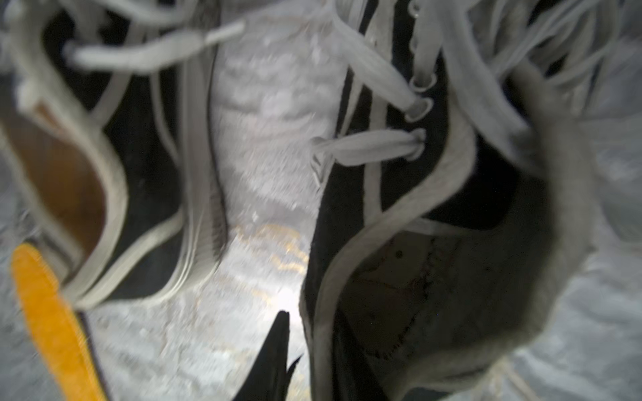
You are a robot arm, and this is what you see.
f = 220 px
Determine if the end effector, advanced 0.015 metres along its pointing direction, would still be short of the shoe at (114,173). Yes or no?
yes

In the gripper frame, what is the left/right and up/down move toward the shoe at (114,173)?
0.085 metres to the left; 0.053 metres up

